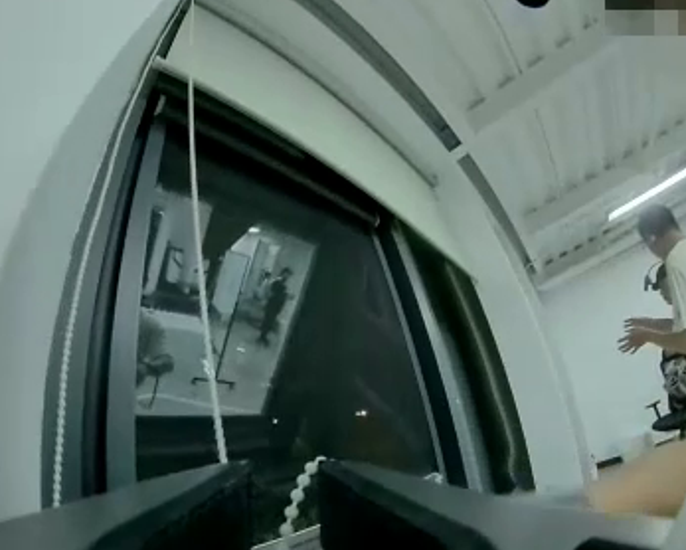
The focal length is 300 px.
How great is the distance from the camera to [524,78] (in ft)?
4.807

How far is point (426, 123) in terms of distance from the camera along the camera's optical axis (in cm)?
141.0

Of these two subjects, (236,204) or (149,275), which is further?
(236,204)

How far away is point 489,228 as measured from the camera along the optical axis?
1425mm

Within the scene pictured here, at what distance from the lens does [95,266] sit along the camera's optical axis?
0.238m

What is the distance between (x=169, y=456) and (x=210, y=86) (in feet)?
2.182

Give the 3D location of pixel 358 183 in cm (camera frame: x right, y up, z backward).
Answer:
(4.6, 25.1, -81.5)

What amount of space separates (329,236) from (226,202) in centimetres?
26.1

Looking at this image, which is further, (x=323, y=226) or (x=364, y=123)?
(x=364, y=123)

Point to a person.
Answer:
[683,329]

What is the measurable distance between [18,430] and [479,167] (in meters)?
2.211

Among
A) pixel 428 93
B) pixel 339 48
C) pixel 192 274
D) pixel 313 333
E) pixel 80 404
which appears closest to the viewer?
pixel 80 404

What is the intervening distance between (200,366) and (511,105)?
6.283 ft

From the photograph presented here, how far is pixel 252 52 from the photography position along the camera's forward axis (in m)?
0.769

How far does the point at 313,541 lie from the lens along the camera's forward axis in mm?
299

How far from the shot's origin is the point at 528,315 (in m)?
1.210

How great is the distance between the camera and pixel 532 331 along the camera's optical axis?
118.0 centimetres

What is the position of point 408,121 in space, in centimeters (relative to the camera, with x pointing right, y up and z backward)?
(31.1, 70.3, -133.1)
